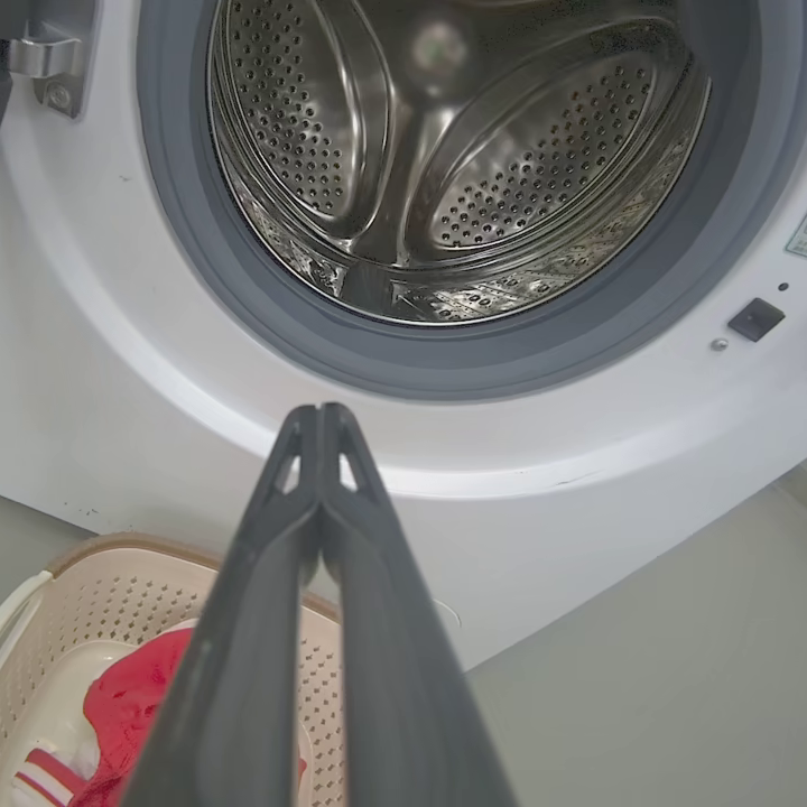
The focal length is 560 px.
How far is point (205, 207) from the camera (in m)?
0.34
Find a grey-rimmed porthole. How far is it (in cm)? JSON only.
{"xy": [316, 216], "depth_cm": 74.1}
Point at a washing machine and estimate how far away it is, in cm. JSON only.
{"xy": [540, 225], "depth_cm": 70.6}
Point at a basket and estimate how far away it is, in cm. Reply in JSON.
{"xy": [122, 590], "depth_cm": 45.8}
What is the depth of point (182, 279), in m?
0.37
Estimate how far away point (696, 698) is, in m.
0.75
